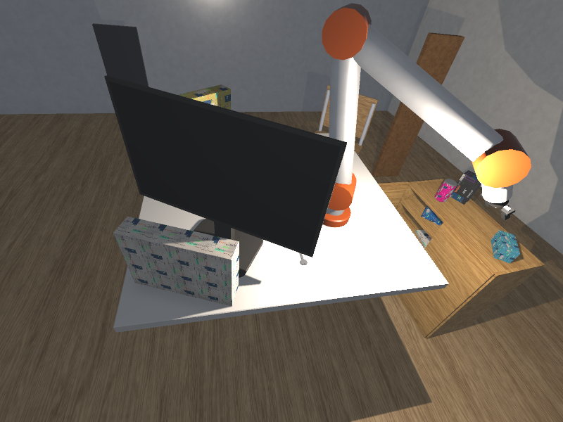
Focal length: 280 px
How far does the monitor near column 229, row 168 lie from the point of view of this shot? 0.655 m.
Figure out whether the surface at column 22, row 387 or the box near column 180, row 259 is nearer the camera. The box near column 180, row 259.
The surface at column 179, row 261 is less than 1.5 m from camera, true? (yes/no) Yes.
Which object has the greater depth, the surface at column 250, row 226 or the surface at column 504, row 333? The surface at column 504, row 333.
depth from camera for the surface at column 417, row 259 0.924 m.
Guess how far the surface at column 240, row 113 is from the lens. 0.558 m.
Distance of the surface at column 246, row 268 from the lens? 0.810 m.
